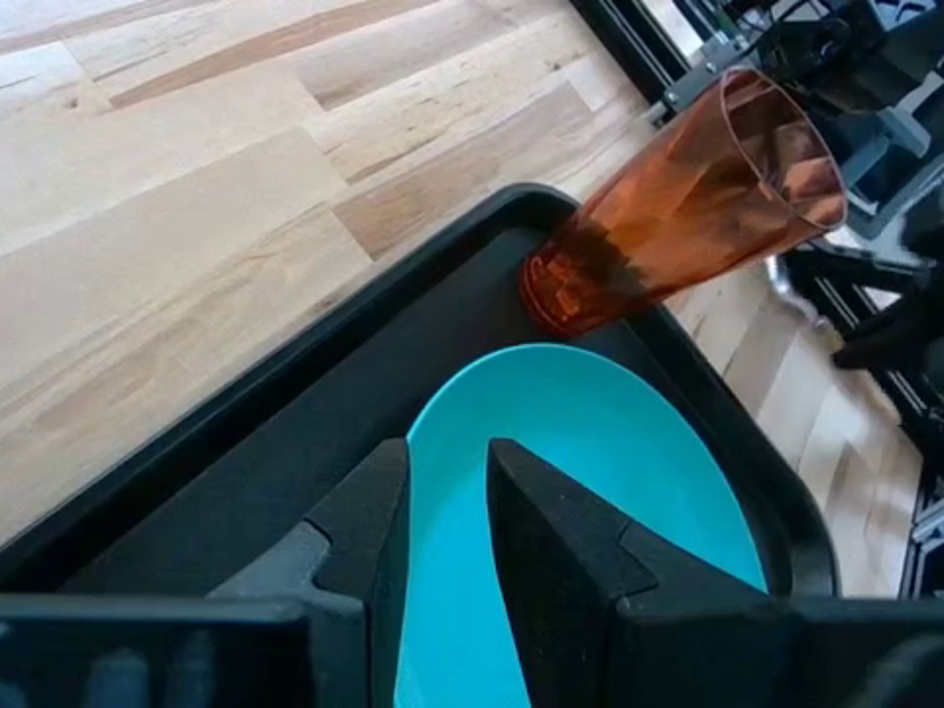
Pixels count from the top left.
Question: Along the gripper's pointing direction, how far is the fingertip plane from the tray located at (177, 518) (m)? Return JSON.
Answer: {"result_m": 0.12}

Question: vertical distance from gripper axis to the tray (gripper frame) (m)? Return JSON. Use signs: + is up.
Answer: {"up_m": -0.09}

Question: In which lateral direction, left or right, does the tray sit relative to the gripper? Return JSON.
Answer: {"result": "left"}

